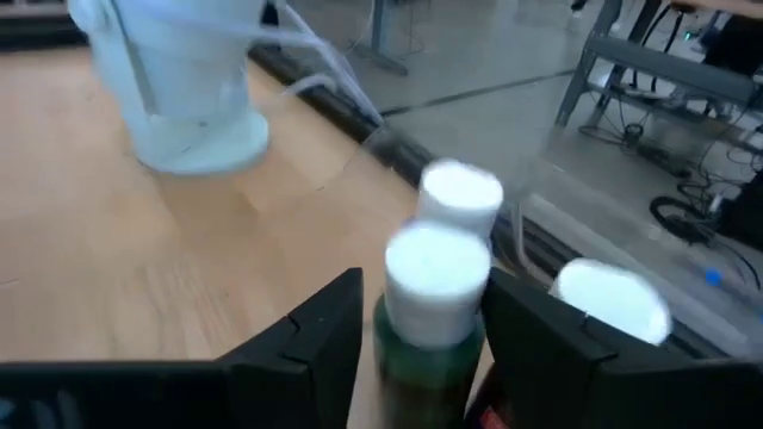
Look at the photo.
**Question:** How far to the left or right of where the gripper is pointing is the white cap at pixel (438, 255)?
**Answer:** Right: 0.3 centimeters

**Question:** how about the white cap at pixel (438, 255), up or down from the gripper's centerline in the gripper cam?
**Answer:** Up

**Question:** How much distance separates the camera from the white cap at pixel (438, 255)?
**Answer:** Approx. 9.5 centimeters

